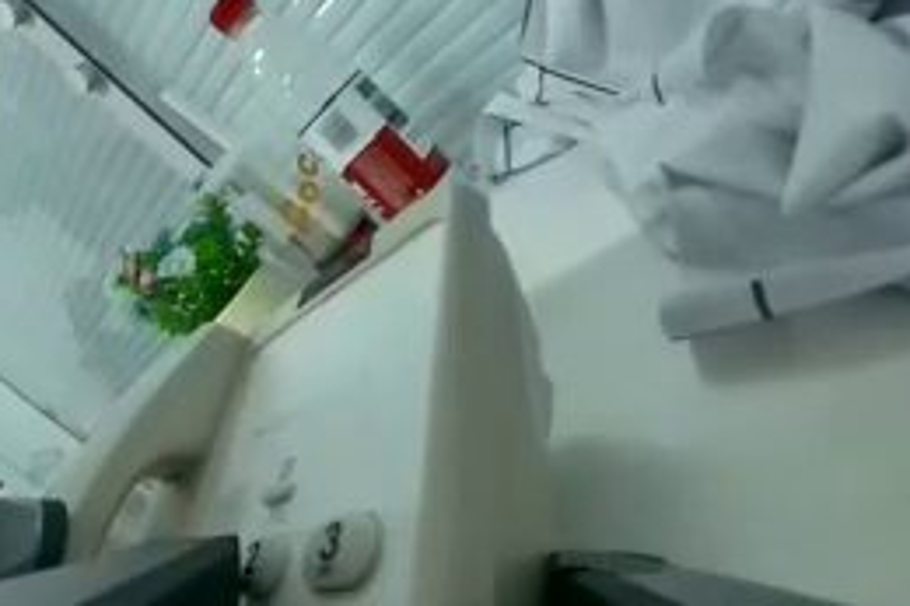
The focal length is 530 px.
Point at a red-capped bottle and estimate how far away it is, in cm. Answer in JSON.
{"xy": [337, 113], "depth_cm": 32.5}
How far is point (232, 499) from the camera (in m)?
0.114
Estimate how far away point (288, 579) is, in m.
0.090
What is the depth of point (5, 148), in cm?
60.0
